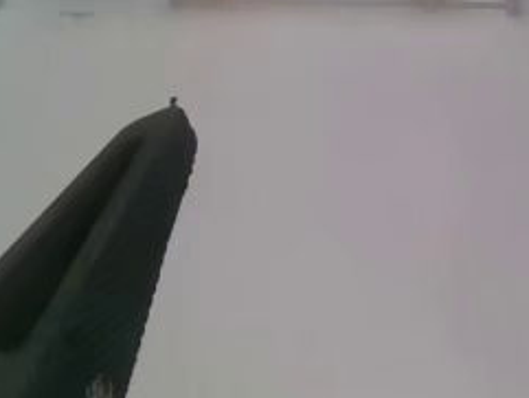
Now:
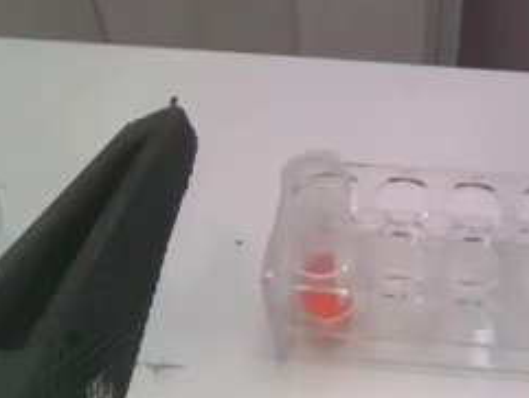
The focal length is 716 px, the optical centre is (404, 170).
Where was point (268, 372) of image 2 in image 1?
[164, 13]
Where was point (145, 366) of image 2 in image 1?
[68, 13]
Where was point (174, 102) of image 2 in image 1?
out of view
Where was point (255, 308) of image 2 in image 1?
out of view
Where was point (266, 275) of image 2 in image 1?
out of view
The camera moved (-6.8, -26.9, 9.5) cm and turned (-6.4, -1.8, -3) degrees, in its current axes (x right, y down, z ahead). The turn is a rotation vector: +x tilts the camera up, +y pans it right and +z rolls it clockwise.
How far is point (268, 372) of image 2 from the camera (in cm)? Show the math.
Match in image 1: (164, 13)
Lens distortion: small
Corrected for the turn = (164, 13) rotated by (6.4, 1.8, 3) degrees = (192, -83)
Shift in y = -83 - 372 = -455 px
Pixels from centre = -83 - 170 = -253 px
Depth = (focal length · move down - pixels from centre · move ahead) / shift = (716 · (-26.9) - (-253) · 9.5) / (-455) = (-19260.4 - (-2403.5)) / (-455) = -16856.9 / (-455) = 37.0 cm
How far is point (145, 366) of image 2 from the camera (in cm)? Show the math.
Match in image 1: (68, 13)
Lens distortion: small
Corrected for the turn = (68, 13) rotated by (6.4, 1.8, 3) degrees = (96, -88)
Shift in y = -88 - 366 = -454 px
Pixels from centre = -88 - 170 = -258 px
Depth = (focal length · move down - pixels from centre · move ahead) / shift = (716 · (-26.9) - (-258) · 9.5) / (-454) = (-19260.4 - (-2451)) / (-454) = -16809.4 / (-454) = 37.0 cm
